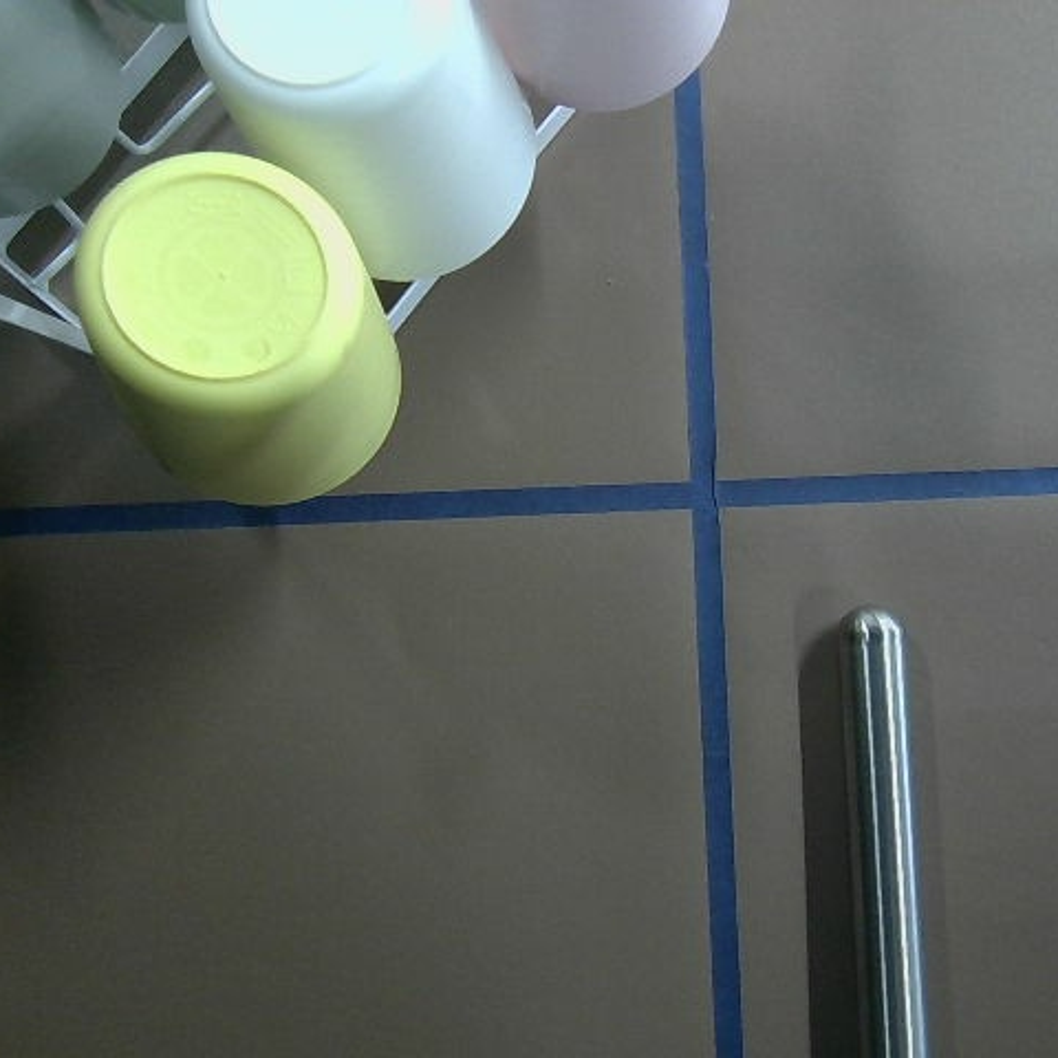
**Question:** After a left-right mirror of this image, would the yellow cup sit in the right or left half?
Options: left | right
**Answer:** right

**Question:** To centre the yellow cup in the photo, should the camera be panned left or right?
Options: left | right
**Answer:** left

